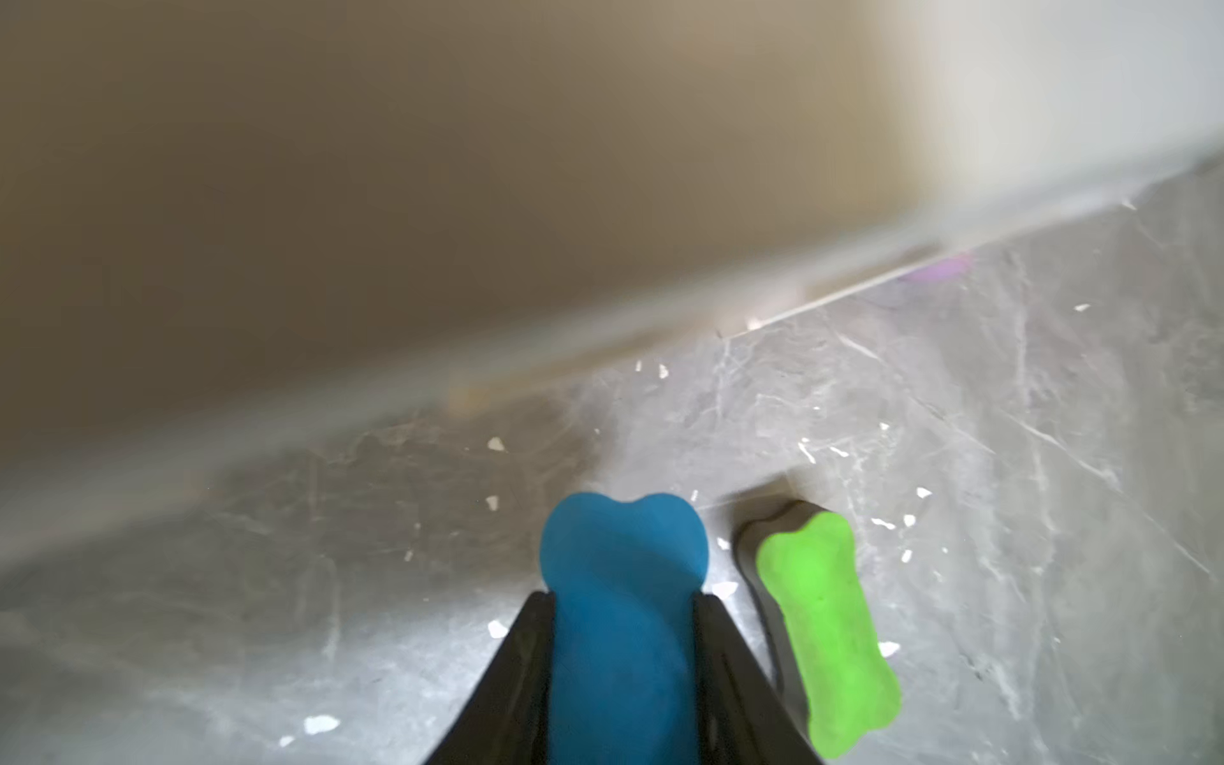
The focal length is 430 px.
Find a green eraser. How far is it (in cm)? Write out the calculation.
Pixel: (797, 548)
Edge pixels: (773, 643), (869, 612)
Apparent span = √((869 - 773)² + (643 - 612)²) = 101 px
Physical span ≈ 3.5 cm
Distance = focal length · physical span / apparent span = 430 · 3.5 / 101 = 14.9 cm
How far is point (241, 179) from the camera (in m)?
0.136
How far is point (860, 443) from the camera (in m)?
0.176
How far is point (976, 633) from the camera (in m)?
0.180
